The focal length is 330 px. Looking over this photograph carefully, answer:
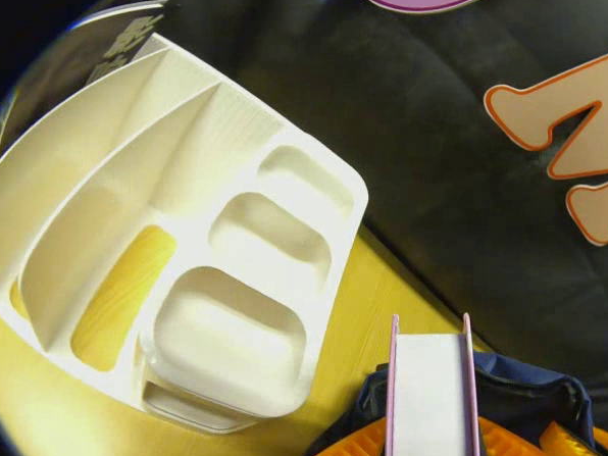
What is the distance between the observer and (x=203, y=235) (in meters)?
0.195

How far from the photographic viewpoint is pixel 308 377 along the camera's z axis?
0.615 ft

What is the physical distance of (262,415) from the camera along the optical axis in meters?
0.161

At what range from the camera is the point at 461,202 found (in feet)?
1.458

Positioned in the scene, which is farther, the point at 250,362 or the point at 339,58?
the point at 339,58

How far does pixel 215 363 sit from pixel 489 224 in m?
0.434

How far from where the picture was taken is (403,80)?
38.8cm

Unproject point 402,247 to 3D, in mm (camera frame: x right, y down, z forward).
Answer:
(169, 37, 544)

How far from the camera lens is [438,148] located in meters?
0.417

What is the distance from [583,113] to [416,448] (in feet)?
1.428

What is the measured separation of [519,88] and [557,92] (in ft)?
0.156

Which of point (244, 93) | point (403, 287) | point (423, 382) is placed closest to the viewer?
point (423, 382)

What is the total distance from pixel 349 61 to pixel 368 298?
1.378ft

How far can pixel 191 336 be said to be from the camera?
0.575ft

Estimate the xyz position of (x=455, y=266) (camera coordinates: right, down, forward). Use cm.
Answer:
(25.5, 7.3, 50.6)

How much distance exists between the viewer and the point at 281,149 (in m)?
0.263

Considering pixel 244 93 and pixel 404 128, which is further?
pixel 404 128

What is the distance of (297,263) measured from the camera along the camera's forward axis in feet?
0.806

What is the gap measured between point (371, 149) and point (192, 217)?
0.916 ft

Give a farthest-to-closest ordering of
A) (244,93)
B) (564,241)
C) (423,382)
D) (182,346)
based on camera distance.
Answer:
(564,241)
(244,93)
(182,346)
(423,382)

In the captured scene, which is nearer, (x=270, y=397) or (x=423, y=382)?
(x=423, y=382)

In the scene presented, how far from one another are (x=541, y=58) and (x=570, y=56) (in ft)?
0.130

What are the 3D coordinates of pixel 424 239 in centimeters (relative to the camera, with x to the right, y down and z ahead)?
(19.7, 1.9, 50.8)
